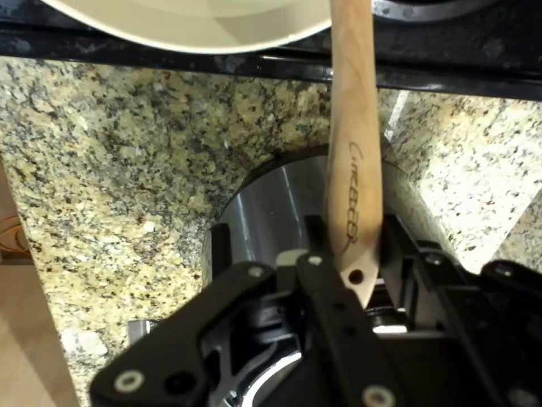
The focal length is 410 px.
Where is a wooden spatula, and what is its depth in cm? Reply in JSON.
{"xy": [353, 208], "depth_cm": 15.9}
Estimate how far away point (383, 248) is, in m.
0.16
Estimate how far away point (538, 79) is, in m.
0.35
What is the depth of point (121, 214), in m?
0.45
